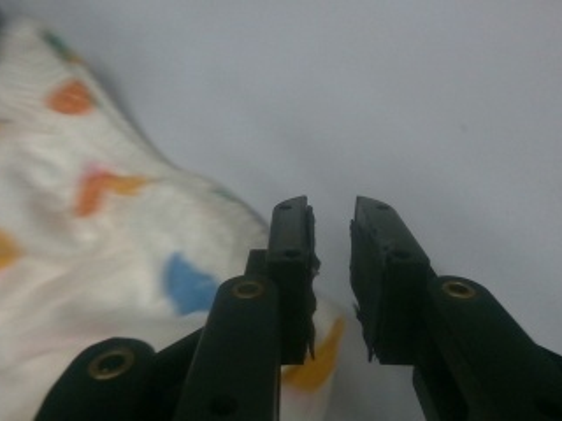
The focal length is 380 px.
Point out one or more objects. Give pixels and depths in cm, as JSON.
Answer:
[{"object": "cloth", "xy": [53, 218], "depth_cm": 14.9}]

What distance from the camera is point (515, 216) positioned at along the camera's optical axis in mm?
159

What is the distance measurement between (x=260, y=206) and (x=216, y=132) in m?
0.045

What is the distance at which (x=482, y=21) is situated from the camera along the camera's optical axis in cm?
20.8

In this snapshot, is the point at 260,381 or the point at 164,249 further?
the point at 164,249

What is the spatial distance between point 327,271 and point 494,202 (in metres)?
0.080

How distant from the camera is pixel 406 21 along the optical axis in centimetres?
21.1

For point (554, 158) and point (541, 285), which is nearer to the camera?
point (541, 285)

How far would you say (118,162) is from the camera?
161mm

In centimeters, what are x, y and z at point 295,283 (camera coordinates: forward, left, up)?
(7.5, -0.3, -1.4)

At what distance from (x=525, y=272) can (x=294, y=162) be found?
0.107 meters

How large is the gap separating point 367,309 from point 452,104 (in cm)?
14.3

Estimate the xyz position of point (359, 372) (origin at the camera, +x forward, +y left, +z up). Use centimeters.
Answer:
(13.7, -2.8, -5.9)

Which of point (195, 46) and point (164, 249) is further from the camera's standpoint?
point (195, 46)

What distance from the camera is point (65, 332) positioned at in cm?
11.9

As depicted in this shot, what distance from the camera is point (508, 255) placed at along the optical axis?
153 millimetres

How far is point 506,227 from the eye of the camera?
15.8 centimetres

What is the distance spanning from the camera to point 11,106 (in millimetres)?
168
